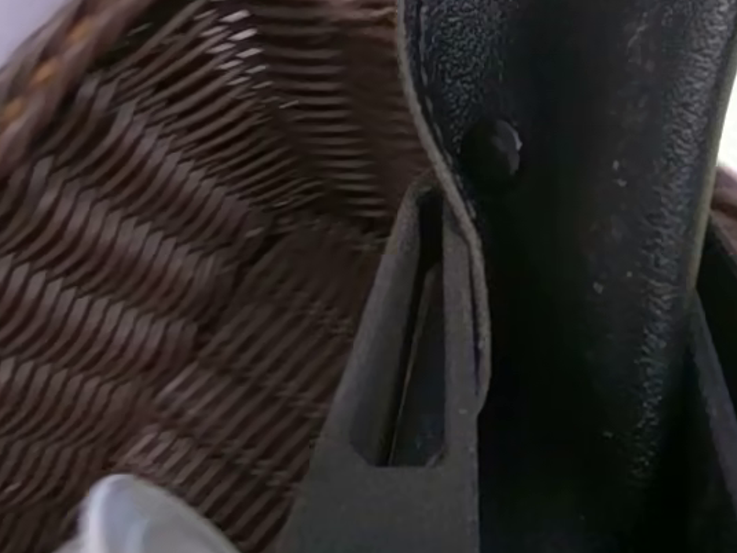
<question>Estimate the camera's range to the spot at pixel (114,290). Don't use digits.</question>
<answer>Twenty-six centimetres.</answer>
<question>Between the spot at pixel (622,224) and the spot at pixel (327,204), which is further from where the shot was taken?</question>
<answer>The spot at pixel (327,204).</answer>
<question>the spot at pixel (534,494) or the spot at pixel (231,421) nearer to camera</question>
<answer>The spot at pixel (534,494).</answer>
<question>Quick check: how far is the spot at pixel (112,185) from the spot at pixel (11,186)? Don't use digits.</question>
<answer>Three centimetres.</answer>
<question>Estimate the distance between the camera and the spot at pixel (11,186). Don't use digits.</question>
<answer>Twenty-one centimetres.</answer>
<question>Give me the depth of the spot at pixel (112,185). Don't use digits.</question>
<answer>Twenty-four centimetres.</answer>
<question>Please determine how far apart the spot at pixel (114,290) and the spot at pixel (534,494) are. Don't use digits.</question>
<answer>Nineteen centimetres.</answer>
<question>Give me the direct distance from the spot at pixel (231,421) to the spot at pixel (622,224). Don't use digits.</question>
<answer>Twenty-one centimetres.</answer>
